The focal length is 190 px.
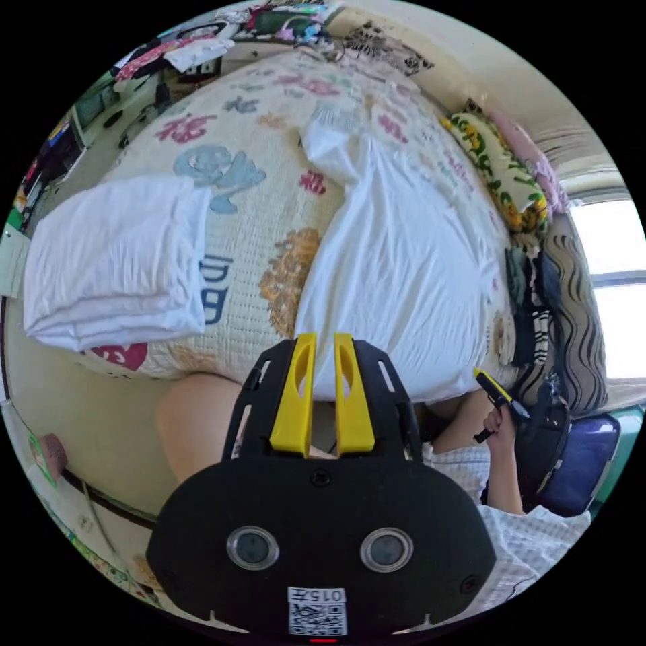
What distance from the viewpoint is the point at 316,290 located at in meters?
0.26

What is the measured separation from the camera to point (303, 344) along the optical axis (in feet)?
0.36

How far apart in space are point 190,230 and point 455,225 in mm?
615

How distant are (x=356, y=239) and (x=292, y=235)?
0.350 ft

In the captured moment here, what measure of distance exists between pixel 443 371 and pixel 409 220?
340 mm

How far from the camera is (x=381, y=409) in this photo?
0.07 m

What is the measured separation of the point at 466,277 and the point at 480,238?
257 millimetres

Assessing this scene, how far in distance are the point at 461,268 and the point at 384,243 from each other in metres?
0.28

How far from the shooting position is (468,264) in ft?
1.41

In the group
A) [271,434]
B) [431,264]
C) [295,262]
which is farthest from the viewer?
[431,264]

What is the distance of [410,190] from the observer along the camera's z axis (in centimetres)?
35.0

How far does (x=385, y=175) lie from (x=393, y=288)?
269 mm

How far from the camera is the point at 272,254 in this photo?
0.24 metres

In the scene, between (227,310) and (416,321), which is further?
(416,321)

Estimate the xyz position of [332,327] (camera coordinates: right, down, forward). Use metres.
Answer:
(0.011, -0.004, 0.266)

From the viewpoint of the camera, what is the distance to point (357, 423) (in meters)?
0.07

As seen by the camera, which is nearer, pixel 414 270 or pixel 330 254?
pixel 330 254

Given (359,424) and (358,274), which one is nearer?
(359,424)

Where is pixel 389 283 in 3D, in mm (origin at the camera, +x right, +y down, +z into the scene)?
(113, -81, 311)

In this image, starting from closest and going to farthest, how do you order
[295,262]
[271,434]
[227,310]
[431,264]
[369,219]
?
[271,434], [227,310], [295,262], [369,219], [431,264]

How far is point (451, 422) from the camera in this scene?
491 mm

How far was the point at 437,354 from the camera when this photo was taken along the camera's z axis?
0.36 metres

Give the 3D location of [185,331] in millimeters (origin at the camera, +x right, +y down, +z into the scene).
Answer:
(-157, 1, 179)
